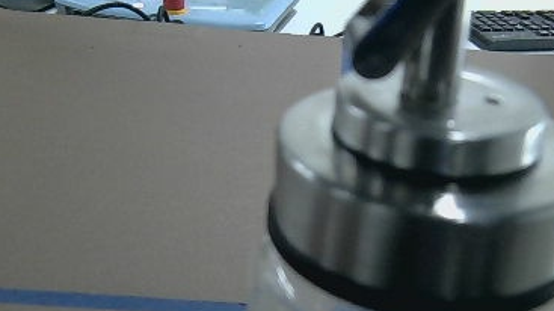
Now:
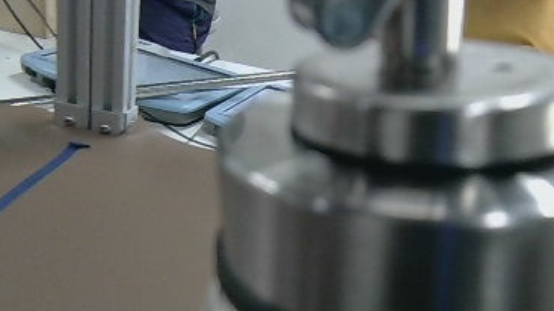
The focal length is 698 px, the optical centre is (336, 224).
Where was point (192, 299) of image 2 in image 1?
out of view
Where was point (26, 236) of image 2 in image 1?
out of view
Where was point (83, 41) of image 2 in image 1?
out of view
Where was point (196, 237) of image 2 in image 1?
out of view
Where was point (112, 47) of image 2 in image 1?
out of view
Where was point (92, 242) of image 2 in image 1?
out of view
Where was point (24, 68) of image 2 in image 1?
out of view
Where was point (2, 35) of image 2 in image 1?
out of view
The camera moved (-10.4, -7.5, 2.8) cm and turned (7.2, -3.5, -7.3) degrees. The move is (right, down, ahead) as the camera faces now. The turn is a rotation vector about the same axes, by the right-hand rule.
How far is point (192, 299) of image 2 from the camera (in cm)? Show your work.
Same point in image 1: out of view, so can't triangulate
Depth by eye ≈ 43.5 cm
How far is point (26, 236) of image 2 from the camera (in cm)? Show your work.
Same point in image 1: out of view, so can't triangulate
Depth by eye ≈ 46.8 cm
